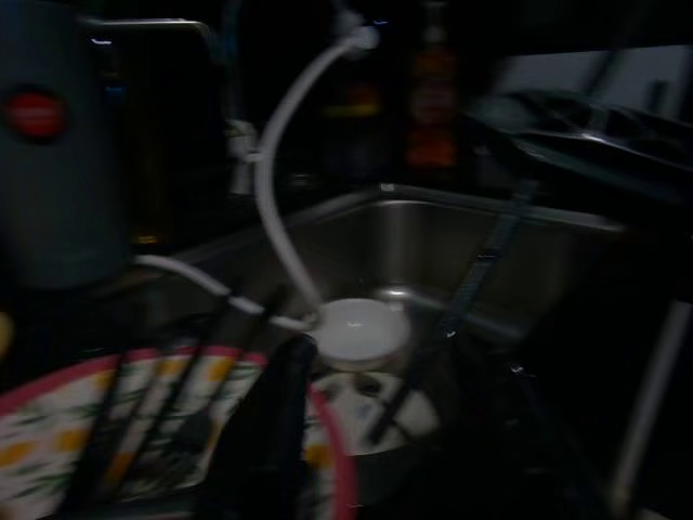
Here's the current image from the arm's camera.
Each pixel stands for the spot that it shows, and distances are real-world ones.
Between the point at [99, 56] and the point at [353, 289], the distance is 17.6 in.
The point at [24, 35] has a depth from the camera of 12.6 in.
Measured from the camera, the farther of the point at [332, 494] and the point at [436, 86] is the point at [436, 86].
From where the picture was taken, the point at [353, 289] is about 27.2 in away.
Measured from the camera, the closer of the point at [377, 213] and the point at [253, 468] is the point at [253, 468].
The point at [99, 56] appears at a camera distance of 15.2 in.
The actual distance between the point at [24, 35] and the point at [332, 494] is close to 15.1 in.
